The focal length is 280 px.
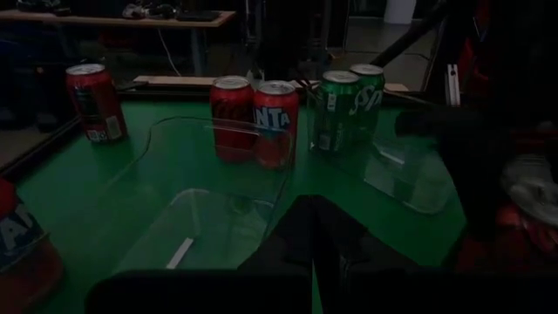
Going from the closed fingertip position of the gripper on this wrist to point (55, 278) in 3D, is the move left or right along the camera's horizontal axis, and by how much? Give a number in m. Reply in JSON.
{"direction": "left", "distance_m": 0.228}

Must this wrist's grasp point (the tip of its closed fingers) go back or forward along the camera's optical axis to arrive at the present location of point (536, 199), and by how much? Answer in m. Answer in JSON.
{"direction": "forward", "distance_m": 0.086}

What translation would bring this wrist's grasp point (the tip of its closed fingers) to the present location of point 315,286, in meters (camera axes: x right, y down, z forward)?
(0.024, 0.108, 0.173)

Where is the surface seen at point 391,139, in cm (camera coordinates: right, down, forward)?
(20.8, -3.7, 53.3)

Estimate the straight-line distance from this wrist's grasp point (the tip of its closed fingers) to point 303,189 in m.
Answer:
0.301

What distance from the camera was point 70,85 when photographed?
17.31 inches

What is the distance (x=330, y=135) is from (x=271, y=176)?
0.115 meters

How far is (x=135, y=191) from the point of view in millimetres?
395

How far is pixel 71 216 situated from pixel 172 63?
2640 mm

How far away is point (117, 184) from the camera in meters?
0.408

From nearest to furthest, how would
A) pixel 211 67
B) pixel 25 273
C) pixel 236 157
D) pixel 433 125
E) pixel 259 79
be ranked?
pixel 433 125 → pixel 25 273 → pixel 236 157 → pixel 259 79 → pixel 211 67

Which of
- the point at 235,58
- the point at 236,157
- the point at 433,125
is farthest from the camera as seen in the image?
the point at 235,58

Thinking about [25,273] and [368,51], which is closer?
[25,273]

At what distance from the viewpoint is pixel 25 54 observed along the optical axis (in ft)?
7.287

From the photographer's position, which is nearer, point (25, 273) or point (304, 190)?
point (25, 273)

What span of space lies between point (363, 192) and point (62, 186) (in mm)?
433

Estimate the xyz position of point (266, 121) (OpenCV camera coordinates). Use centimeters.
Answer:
(-2.1, -5.3, 39.6)

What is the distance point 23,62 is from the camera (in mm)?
2048

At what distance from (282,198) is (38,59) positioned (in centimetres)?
262.7

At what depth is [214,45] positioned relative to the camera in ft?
11.444

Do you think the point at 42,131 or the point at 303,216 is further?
the point at 42,131

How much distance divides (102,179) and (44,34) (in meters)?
2.849

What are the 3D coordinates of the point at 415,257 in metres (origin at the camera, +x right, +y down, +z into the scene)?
(0.150, 0.110, 0.314)

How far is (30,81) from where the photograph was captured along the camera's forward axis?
206.8cm

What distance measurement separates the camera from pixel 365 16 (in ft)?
15.943

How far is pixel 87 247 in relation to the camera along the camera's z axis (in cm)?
31.4
